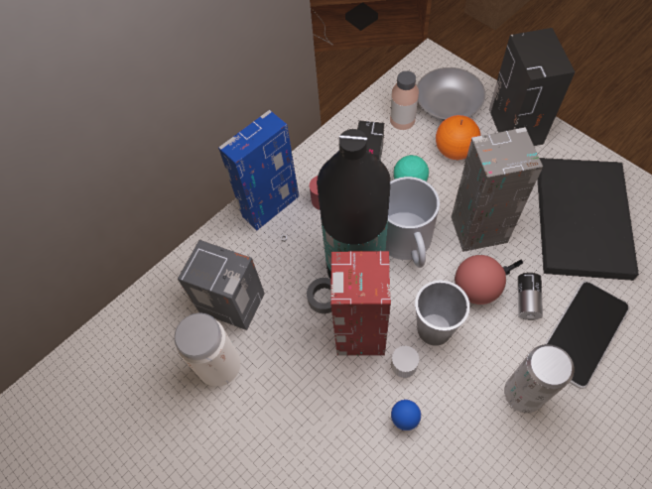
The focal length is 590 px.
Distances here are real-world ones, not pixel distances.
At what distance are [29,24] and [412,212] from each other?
25.86 inches

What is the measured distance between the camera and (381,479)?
0.764 metres

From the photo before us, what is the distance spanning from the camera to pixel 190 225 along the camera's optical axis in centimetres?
155.8

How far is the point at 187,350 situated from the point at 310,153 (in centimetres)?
43.6

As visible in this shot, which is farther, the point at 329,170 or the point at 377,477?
the point at 377,477

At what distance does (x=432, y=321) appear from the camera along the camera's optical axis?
0.856 metres

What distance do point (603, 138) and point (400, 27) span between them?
2.849 feet

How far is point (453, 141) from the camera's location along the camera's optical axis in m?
0.942

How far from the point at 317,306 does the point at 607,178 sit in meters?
0.500

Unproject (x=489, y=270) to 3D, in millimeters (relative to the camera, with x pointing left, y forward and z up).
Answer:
(-225, 817, -35)

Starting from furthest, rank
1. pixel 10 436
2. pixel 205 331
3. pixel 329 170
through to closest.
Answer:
pixel 10 436, pixel 205 331, pixel 329 170

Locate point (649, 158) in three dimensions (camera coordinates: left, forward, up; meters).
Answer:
(-1.081, 1.995, 0.289)

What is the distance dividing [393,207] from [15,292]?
832 mm

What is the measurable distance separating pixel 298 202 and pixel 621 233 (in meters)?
0.495

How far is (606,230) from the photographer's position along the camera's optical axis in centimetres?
89.1

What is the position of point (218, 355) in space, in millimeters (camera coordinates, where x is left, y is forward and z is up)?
(134, 738, -139)

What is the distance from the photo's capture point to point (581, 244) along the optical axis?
88.3cm

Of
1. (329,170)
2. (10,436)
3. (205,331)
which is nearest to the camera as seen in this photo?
(329,170)

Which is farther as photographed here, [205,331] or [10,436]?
[10,436]

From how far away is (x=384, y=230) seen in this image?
0.766 meters

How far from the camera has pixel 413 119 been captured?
3.326ft

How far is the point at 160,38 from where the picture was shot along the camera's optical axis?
1.102m
